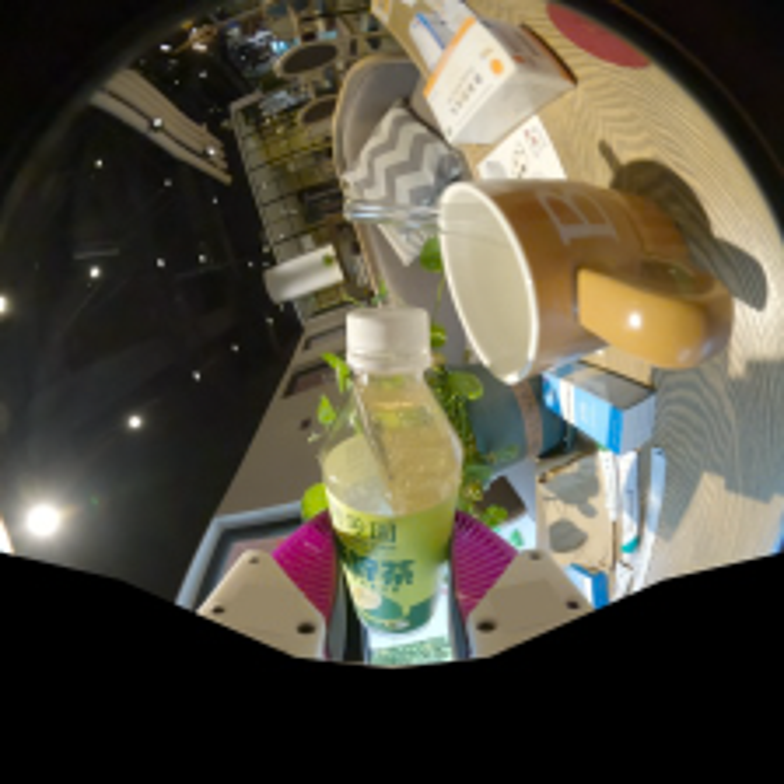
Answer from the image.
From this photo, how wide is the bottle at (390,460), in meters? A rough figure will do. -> 0.05 m
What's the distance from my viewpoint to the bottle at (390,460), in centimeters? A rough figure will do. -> 9 cm
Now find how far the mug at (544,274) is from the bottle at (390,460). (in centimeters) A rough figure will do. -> 7 cm
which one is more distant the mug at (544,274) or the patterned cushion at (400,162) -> the patterned cushion
